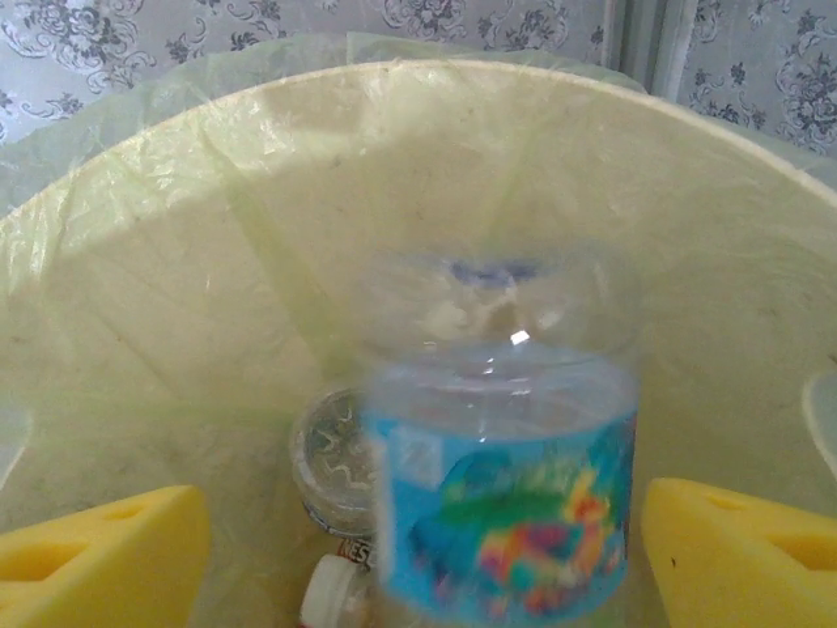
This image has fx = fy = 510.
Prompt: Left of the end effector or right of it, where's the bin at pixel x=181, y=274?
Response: left

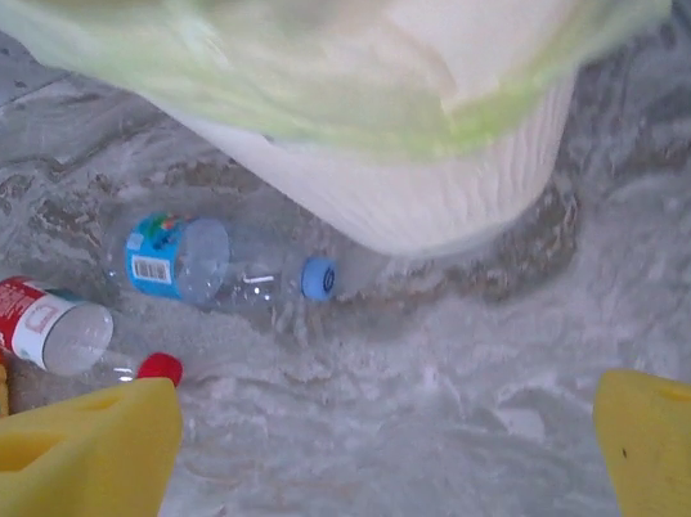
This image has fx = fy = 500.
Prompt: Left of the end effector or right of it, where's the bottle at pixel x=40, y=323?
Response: left

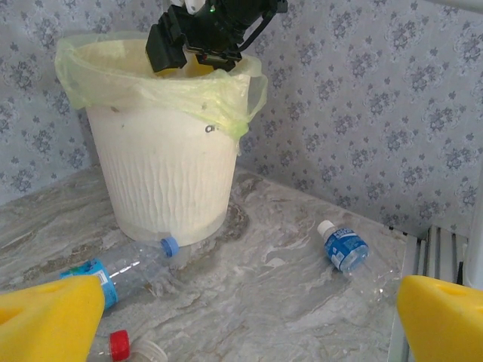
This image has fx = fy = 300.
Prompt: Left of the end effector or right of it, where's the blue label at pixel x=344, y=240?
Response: right

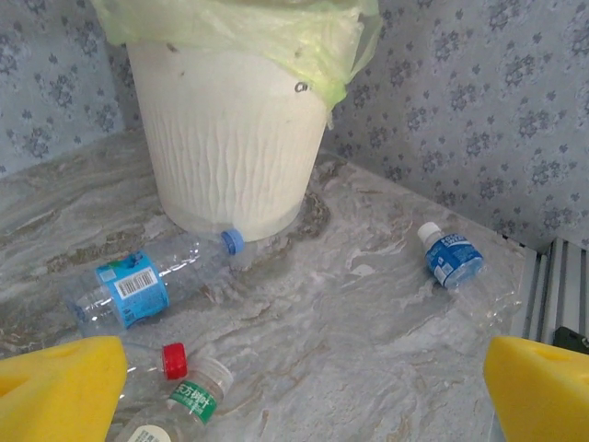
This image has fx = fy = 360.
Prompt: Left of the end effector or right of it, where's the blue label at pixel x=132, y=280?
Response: left

